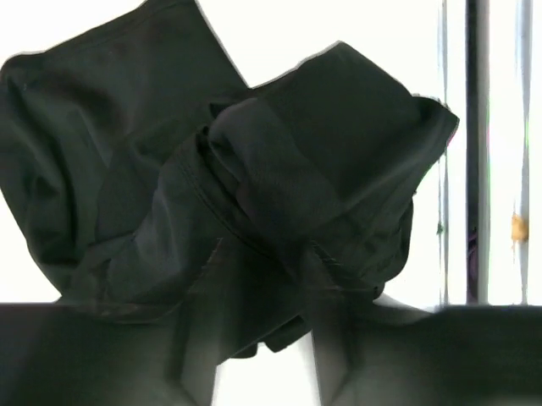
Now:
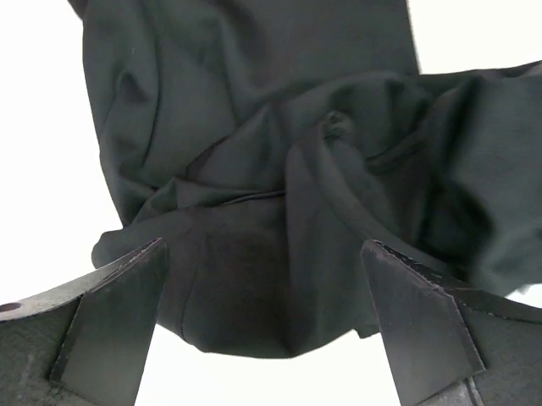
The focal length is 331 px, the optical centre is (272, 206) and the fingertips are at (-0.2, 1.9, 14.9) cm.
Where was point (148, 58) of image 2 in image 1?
[48, 159]
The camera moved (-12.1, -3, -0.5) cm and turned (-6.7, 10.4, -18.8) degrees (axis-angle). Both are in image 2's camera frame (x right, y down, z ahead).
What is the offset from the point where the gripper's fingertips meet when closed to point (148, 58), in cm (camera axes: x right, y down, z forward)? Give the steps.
Match in image 1: (48, 159)
Lens distortion: small
Without the rotation = (48, 159) rotated by (6.7, -10.4, 18.8) degrees = (-23, 13)
Parallax in x = -23 - 148 = -171 px
Pixels from centre = -23 - 272 = -295 px
Depth = (focal length · move right - pixels from centre · move ahead) / parallax = (331 · (-12.1) - (-295) · (-0.5)) / (-171) = (-4005.1 - 147.5) / (-171) = -4152.6 / (-171) = 24.3 cm
Right of the camera = (x - centre x) · depth / focal length = (148 - 272) · 24.3 / 331 = -9.1 cm
Down from the camera = (y - centre y) · depth / focal length = (58 - 206) · 24.3 / 331 = -10.9 cm
From the fingertips = (right, down, depth) - fingertips = (-9.1, -10.9, 24.3) - (-0.2, 1.9, 14.9) = (-8.9, -12.8, 9.4) cm
Between the fingers? no
